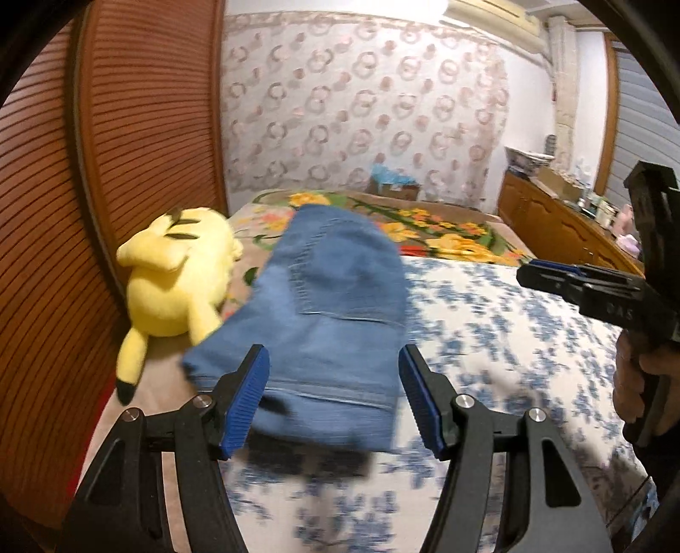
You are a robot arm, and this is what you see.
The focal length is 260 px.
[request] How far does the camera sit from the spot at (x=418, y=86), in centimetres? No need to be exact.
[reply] 143 cm
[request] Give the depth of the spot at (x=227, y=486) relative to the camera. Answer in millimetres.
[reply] 132 mm
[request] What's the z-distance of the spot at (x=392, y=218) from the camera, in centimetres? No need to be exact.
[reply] 117 cm
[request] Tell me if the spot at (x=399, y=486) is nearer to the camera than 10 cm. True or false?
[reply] false
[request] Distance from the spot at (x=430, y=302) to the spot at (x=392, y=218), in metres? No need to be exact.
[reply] 0.94 m
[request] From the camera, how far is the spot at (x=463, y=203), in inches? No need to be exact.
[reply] 76 in
